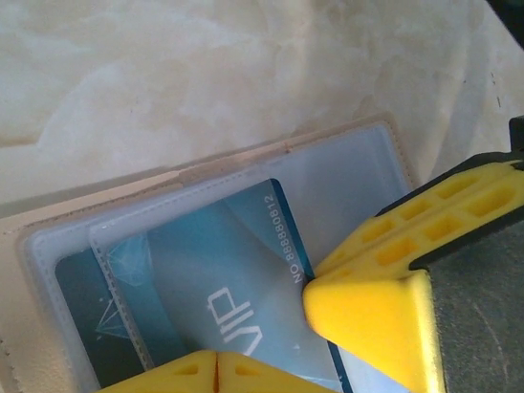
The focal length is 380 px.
After the blue card at x=220, y=287 and the darker card at x=81, y=296 trade places, the darker card at x=81, y=296 ends up on which side of where it started in the image, right or left?
Right
Which side of the blue card at x=220, y=287, left or right from the camera's view, is nearer to the darker card at x=81, y=296 for a hand to reach in?
Left
